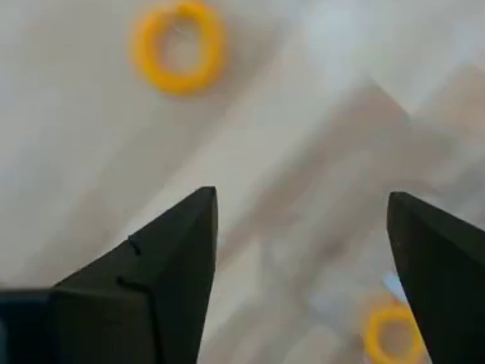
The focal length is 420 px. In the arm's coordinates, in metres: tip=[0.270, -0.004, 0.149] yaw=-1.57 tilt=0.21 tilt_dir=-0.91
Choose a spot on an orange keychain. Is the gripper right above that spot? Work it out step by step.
Orange keychain: at (178, 44)
Spot straight below the gripper: (243, 109)
Gap right in the image ≈ -0.039 m
Gap up in the image ≈ 0.042 m
Image right, in the arm's axes = (cos(yaw), sin(yaw)) = (cos(-1.57), sin(-1.57)) = (0.001, -1.000)
Image up, in the arm's axes = (-sin(yaw), cos(yaw)) = (1.000, 0.001)
Move = gap right * image right + gap up * image up = -0.039 * (0.001, -1.000) + 0.042 * (1.000, 0.001) = (0.042, 0.039) m
Goal = tip + move = (0.270, -0.004) + (0.042, 0.039) = (0.312, 0.035) m
Distance to move = sqrt(0.042^2 + 0.039^2) = 0.057 m
Lined up (within 0.02 m)? 0.057 >= 0.02, so no
